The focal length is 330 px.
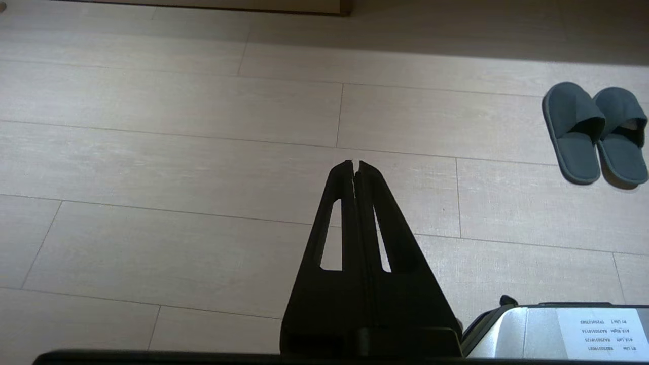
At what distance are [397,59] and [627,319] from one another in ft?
2.396

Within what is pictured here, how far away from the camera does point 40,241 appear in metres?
0.711

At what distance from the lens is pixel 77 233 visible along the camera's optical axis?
0.717m

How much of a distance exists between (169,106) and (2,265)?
0.494 m

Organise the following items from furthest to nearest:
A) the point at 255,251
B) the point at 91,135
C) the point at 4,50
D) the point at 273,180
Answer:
the point at 4,50
the point at 91,135
the point at 273,180
the point at 255,251

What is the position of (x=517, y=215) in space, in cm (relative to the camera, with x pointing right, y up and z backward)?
(42.1, -6.6, -72.1)

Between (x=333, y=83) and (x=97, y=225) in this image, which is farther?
(x=333, y=83)

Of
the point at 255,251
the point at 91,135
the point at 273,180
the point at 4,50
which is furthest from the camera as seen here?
the point at 4,50

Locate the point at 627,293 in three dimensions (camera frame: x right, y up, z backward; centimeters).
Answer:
(59.9, -21.7, -65.0)

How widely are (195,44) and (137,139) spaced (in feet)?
1.066

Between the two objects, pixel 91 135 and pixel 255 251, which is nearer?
pixel 255 251

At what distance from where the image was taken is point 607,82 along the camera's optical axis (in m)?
0.851

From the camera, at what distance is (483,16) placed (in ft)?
3.118

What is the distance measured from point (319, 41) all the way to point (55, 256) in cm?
82.5

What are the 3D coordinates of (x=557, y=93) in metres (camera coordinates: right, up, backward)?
(0.574, 0.227, -0.814)

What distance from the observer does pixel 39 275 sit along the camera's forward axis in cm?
68.3

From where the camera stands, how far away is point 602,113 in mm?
793

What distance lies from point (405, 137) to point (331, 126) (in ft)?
0.604

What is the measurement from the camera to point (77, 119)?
0.838 meters

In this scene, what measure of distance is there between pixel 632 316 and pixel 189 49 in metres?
1.074

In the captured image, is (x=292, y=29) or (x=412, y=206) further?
(x=292, y=29)

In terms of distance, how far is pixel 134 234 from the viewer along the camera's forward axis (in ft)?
2.347

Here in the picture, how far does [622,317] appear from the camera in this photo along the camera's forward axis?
0.406 metres
